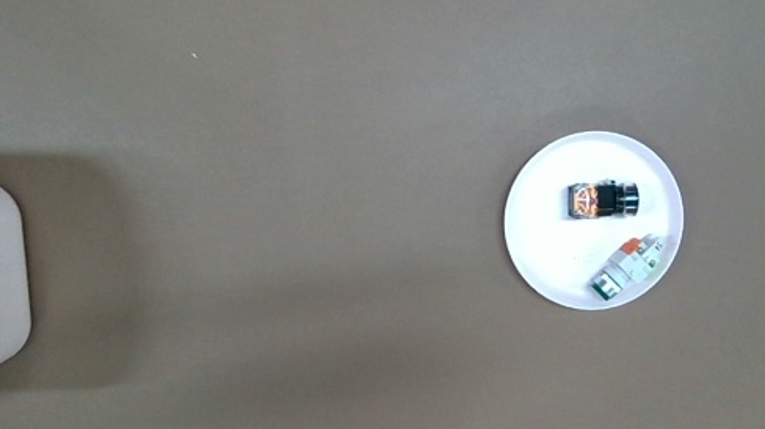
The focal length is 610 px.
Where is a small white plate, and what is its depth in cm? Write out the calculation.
Location: (558, 251)
Opposite edges: (505, 220), (682, 220)
Span in the image = 682 − 505 = 177 px
Actual span ≈ 18.5 cm
Depth = focal length × actual span / span in the image = 610 × 18.5 / 177 = 63.8 cm
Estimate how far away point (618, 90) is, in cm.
62.6
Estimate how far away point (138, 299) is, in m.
0.65
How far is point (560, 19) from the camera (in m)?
0.62
